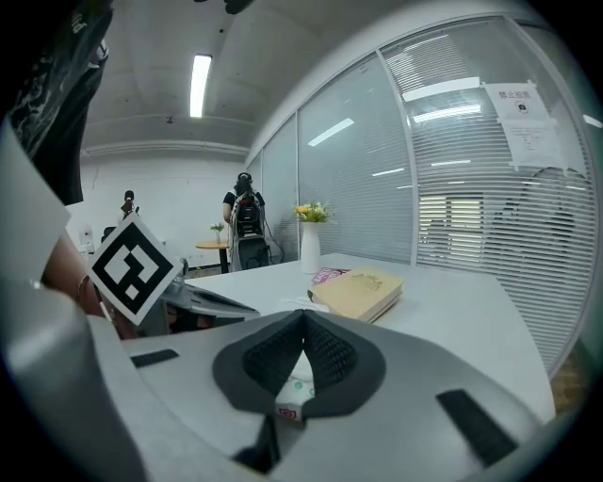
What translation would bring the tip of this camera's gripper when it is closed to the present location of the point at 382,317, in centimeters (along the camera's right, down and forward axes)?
(19.8, 13.4, 18.5)

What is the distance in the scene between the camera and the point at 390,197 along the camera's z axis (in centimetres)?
74.6

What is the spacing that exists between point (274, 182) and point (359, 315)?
6.708 feet

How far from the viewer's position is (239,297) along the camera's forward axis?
0.418 m

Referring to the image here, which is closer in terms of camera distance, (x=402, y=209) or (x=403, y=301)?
(x=403, y=301)

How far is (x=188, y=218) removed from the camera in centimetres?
267.4

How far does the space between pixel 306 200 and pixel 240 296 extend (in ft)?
3.771

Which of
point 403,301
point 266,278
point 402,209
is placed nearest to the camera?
point 403,301

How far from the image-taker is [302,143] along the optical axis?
1.371 meters

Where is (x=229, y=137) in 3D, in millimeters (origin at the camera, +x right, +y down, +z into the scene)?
(-1850, -2557, 2856)

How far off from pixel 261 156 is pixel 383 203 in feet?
7.926

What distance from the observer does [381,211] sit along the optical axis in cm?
80.4

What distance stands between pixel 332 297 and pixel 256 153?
3116mm

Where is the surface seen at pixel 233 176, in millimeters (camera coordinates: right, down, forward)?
(-1800, -1632, 3240)

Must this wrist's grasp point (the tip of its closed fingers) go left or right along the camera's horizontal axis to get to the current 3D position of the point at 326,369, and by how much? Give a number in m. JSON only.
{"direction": "right", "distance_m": 0.021}

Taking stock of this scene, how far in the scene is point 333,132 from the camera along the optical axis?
1030 mm

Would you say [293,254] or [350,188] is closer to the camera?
[350,188]

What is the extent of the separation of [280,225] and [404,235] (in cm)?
149.2

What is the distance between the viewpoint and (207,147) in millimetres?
2469

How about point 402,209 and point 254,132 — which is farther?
point 254,132

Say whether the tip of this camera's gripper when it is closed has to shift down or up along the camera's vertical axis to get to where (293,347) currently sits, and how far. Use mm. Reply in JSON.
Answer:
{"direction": "down", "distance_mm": 23}

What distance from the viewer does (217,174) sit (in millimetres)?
3012

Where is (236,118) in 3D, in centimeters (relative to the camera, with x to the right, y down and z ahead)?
(-158.1, -290.3, 257.0)

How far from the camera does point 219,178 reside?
119.94 inches

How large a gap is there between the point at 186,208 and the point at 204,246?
1.844m

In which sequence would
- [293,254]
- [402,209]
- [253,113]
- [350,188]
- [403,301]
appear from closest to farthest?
[403,301] < [402,209] < [350,188] < [293,254] < [253,113]

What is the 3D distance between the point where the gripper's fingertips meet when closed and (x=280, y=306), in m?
0.118
